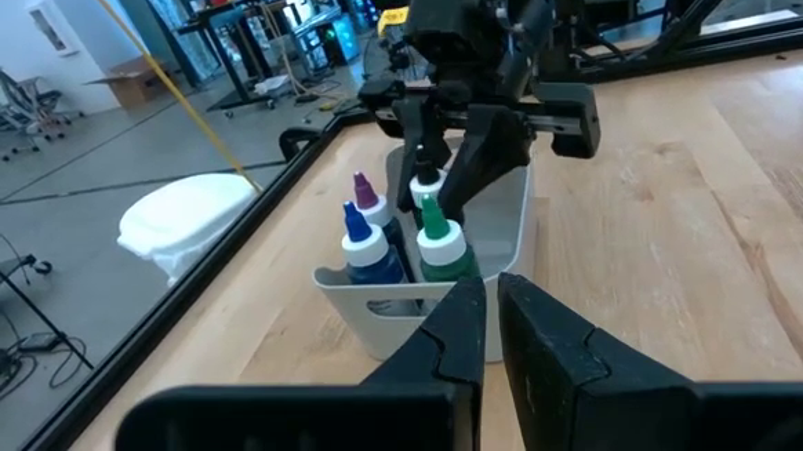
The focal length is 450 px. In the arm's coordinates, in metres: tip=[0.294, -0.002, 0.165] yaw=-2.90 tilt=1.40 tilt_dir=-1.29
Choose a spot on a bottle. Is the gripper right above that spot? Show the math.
Bottle: at (373, 258)
Going straight down, the gripper lands: below the image
Gap right in the image ≈ -0.076 m
Gap up in the image ≈ 0.142 m
Image right, in the arm's axes = (cos(yaw), sin(yaw)) = (cos(-2.90), sin(-2.90)) = (-0.971, -0.239)
Image up, in the arm's axes = (-sin(yaw), cos(yaw)) = (0.239, -0.971)
Move = gap right × image right + gap up × image up = -0.076 × (-0.971, -0.239) + 0.142 × (0.239, -0.971) = (0.108, -0.120) m
Target = tip + move = (0.294, -0.002) + (0.108, -0.120) = (0.402, -0.122) m
Distance to move = √(0.108² + (-0.120)²) = 0.161 m
Lined up (within 0.02 m)? 0.161 ≥ 0.02, so no
